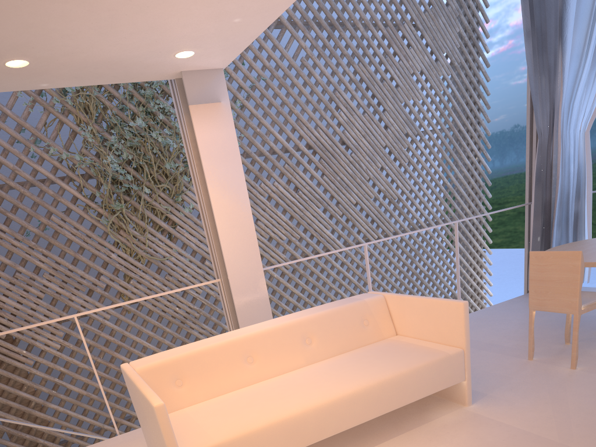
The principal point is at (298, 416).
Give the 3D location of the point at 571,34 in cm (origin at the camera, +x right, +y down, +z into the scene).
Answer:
(128, -178, 223)

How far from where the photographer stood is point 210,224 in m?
1.83

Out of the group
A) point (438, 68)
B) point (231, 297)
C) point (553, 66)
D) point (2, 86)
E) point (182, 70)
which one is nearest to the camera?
point (2, 86)

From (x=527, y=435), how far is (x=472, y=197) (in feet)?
13.8

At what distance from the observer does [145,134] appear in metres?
2.93

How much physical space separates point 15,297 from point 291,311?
1935 mm

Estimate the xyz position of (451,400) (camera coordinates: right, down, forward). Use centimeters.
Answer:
(53, -5, 164)

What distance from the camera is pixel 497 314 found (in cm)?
251

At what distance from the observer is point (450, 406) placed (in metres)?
1.61

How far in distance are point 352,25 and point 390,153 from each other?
3.12 ft

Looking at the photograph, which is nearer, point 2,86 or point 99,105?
point 2,86

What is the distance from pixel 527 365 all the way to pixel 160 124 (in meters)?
2.71

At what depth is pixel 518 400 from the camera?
5.15ft

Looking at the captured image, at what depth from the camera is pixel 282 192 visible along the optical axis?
11.8 ft

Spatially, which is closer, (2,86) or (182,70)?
(2,86)

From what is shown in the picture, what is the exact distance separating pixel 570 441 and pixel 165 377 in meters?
1.16

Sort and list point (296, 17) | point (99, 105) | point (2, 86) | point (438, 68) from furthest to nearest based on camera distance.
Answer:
point (438, 68) > point (296, 17) > point (99, 105) > point (2, 86)

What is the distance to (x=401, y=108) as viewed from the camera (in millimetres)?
4013

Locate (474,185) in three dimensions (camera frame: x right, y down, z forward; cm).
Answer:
(174, -228, 472)

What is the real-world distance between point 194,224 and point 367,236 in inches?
62.4

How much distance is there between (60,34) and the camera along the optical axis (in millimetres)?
1137

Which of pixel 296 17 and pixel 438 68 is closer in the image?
pixel 296 17

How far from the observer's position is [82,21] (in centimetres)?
109
